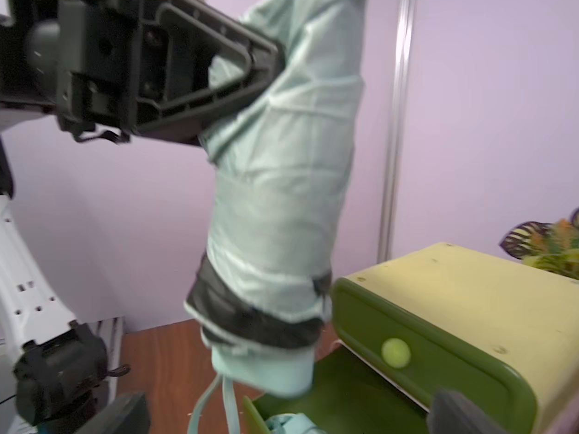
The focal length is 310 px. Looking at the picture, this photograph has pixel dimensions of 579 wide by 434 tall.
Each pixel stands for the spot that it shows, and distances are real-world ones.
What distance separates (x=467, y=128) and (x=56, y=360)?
810 mm

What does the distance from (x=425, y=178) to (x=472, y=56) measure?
256 millimetres

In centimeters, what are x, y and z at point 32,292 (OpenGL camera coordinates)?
(-31.2, -8.6, -35.6)

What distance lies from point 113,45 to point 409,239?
2.743ft

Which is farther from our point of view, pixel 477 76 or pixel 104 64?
pixel 477 76

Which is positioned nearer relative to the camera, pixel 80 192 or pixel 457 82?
pixel 80 192

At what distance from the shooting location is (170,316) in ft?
2.366

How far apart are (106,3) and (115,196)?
1.814 ft

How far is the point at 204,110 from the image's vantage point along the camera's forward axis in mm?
144

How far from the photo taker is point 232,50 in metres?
0.139

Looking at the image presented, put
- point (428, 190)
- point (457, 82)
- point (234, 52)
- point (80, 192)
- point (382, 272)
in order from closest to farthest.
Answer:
point (234, 52) < point (382, 272) < point (80, 192) < point (457, 82) < point (428, 190)

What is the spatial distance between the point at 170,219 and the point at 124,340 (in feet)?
0.866

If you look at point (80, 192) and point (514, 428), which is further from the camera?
point (80, 192)

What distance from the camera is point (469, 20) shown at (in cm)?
66.2

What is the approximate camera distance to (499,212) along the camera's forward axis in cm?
65.1

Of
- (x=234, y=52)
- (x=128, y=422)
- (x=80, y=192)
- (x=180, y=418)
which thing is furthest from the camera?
(x=80, y=192)

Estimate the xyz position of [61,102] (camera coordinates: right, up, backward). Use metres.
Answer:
(-0.114, 0.053, -0.152)

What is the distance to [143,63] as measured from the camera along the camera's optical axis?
0.156m

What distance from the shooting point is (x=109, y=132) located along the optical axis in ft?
0.570

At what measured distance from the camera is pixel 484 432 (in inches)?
2.73

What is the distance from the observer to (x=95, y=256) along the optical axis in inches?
25.02

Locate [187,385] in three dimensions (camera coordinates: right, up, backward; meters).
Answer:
(-0.175, -0.271, -0.510)

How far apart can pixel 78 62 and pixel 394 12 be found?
0.824 metres
